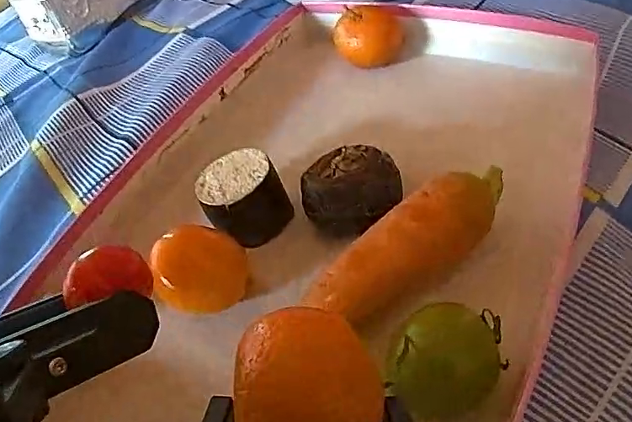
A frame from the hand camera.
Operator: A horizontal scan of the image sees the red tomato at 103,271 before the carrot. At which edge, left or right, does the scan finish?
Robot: right
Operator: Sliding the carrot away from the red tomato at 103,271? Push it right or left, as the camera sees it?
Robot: right
